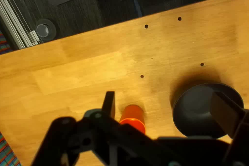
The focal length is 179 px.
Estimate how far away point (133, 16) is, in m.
1.187
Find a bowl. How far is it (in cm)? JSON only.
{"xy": [190, 110], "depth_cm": 51.9}
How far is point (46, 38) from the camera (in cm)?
128.5
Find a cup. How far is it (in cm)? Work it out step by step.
Location: (133, 112)
Opposite edges: (122, 111), (144, 121)
Apparent span = sqrt((144 - 122)^2 + (121 - 111)^2) = 24 px
Actual span: about 6.9 cm
Depth = focal length * actual span / apparent span = 179 * 6.9 / 24 = 51.5 cm
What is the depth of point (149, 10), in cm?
116.3
